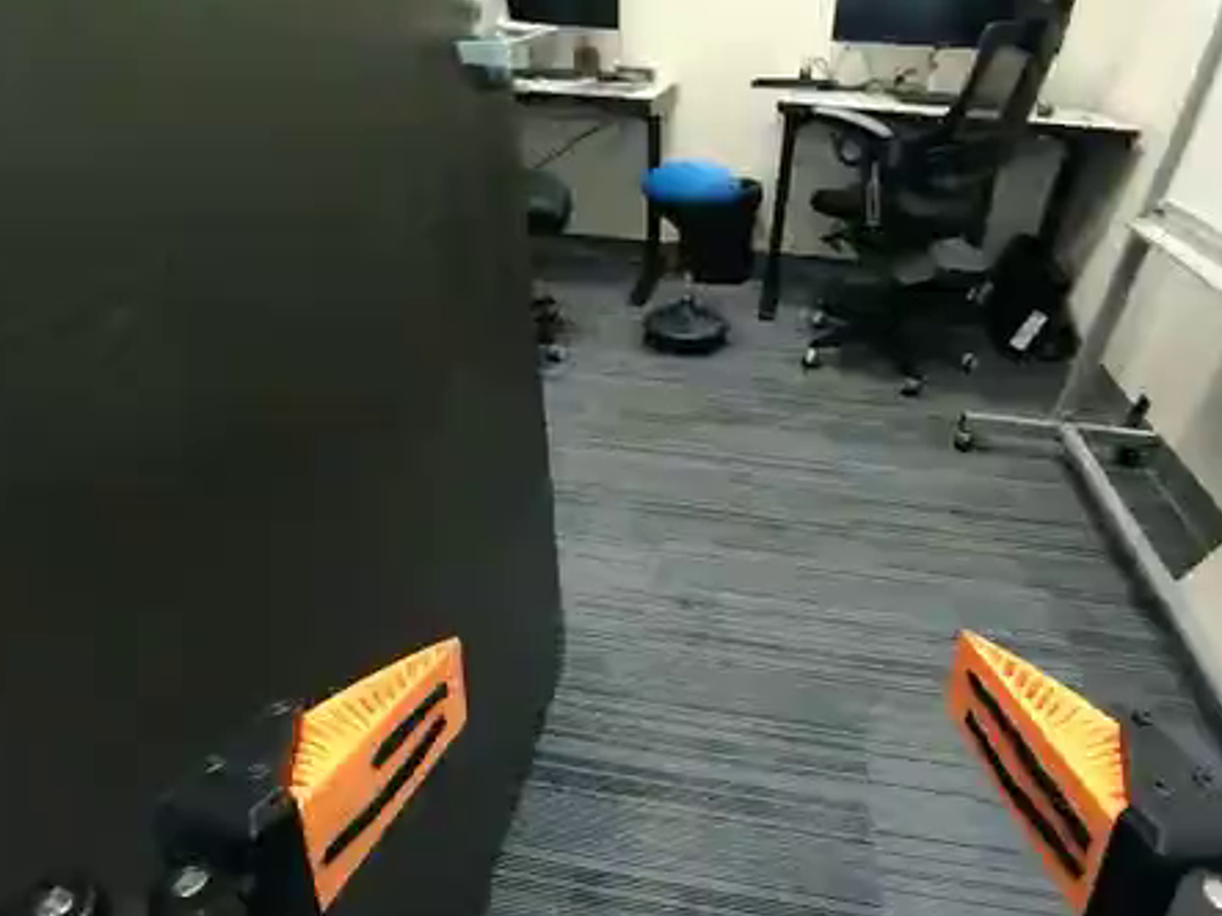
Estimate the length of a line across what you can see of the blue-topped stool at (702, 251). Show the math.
Actual size ≈ 64.3 cm
Edge pixels: (702, 161), (702, 354)
Size in pixels = 354 - 161 = 193 px
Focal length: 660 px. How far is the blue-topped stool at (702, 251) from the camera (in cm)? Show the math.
Depth = focal length * actual size / size in pixels = 660 * 64.3 / 193 = 219.9 cm
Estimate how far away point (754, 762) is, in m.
1.138
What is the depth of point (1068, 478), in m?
1.894
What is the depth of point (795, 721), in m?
1.210
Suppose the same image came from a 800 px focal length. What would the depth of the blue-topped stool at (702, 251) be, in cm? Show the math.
Depth = focal length * actual size / size in pixels = 800 * 64.3 / 193 = 266.5 cm
